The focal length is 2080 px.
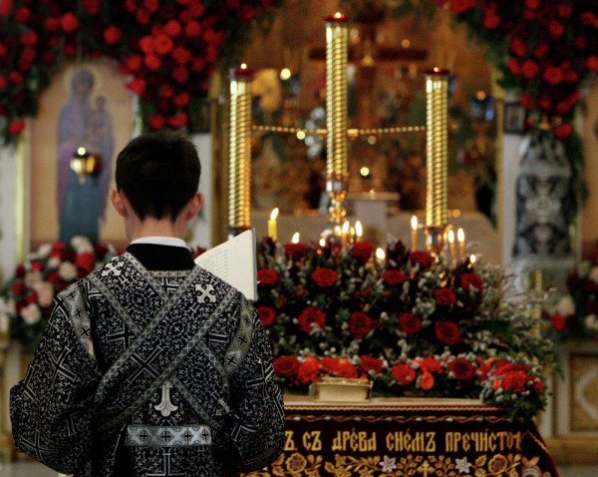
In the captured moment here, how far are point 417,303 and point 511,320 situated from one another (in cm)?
50

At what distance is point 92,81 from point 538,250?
3.09m

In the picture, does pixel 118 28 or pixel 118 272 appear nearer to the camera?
pixel 118 272

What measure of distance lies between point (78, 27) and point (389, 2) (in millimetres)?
5212

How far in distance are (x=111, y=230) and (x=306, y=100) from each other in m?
5.16

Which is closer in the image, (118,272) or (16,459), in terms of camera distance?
(118,272)

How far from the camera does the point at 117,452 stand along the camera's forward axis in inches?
182

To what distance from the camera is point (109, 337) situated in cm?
457

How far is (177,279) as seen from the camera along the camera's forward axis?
465 cm

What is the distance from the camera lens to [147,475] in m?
4.63

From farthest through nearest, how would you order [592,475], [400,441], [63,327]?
[592,475] > [400,441] > [63,327]

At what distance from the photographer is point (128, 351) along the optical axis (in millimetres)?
4560

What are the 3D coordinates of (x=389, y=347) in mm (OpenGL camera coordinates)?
(338, -409, -7777)

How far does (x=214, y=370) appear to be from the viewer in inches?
183

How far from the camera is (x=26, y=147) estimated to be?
13403 mm

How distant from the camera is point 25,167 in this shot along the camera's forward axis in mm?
13410

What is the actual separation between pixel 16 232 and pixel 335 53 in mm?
5248

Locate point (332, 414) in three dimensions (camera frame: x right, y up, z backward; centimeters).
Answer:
(11, -58, -686)

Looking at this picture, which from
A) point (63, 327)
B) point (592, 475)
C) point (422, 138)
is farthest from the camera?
point (422, 138)

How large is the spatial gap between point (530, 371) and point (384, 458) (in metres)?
0.59

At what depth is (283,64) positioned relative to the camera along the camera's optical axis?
18.4 metres

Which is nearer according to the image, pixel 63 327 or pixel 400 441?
pixel 63 327

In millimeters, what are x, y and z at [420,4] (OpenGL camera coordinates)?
(782, 1508, -13397)
